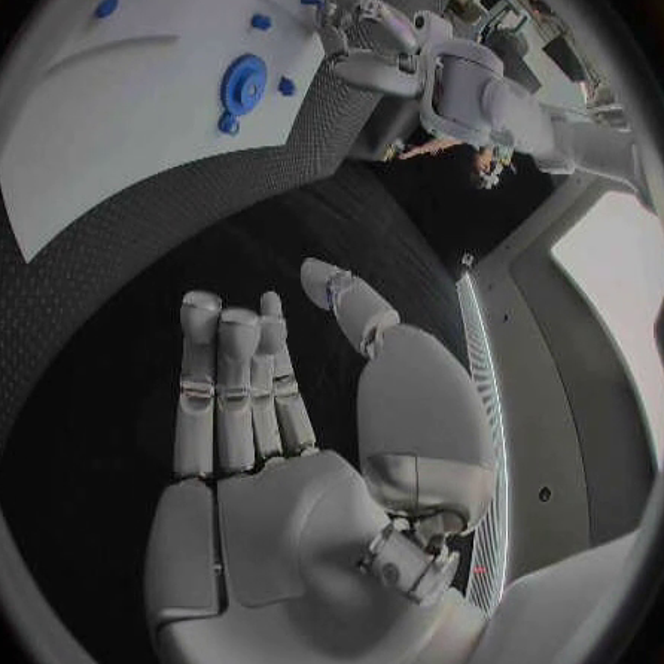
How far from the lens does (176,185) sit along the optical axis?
17.5 cm

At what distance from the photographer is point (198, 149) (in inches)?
6.49

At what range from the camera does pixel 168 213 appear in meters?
0.19

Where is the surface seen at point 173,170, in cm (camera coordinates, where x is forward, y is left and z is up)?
(15.7, 17.9, 15.1)

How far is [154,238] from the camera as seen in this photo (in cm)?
19.1

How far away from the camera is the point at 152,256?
20.6cm

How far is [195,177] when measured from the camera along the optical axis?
0.642ft

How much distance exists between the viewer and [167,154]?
13.2cm

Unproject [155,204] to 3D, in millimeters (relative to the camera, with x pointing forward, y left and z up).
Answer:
(163, 207, 124)

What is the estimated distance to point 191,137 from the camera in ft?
0.47

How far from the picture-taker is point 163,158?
0.13m
